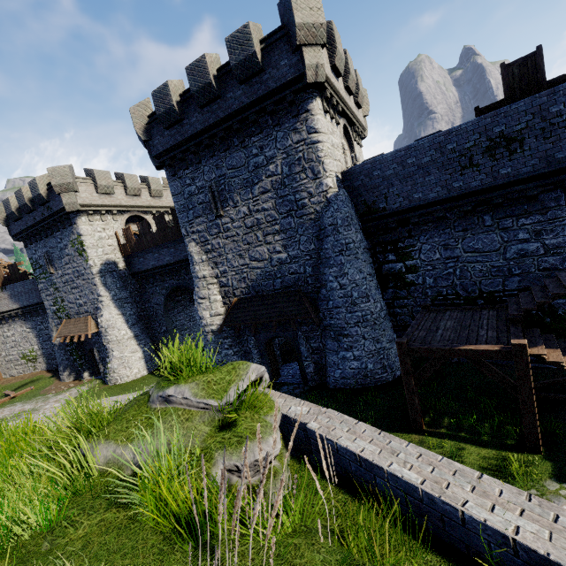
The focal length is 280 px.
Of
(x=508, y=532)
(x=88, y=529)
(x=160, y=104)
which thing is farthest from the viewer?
(x=160, y=104)

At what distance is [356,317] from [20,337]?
37.9 meters

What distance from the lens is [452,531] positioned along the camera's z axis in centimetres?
265

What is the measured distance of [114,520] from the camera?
10.6 feet

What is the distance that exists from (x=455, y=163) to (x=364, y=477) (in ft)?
39.4

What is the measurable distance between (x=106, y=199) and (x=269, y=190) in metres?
16.9

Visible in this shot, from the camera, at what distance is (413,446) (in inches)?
131

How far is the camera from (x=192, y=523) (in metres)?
2.96

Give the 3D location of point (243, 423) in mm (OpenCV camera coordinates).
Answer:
(-574, 2045, 4129)

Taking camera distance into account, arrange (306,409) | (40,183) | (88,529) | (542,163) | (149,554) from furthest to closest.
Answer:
(40,183)
(542,163)
(306,409)
(88,529)
(149,554)

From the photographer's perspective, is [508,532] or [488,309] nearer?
[508,532]

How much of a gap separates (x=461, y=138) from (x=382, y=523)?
41.9 feet

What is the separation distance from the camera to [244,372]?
4.67 m

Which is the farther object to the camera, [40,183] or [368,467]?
[40,183]

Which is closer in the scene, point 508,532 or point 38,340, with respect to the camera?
point 508,532

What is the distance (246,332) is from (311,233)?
23.5 ft

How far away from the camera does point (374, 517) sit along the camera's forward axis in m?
2.88

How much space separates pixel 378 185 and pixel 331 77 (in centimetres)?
552

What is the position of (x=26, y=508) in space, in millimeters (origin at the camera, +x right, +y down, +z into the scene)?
(-3044, 2678, 3354)

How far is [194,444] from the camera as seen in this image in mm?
3934

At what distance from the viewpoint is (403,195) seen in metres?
12.6

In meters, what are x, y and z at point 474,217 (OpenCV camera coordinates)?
(7.89, -2.71, 11.66)

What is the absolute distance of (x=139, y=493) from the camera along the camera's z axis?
10.4ft
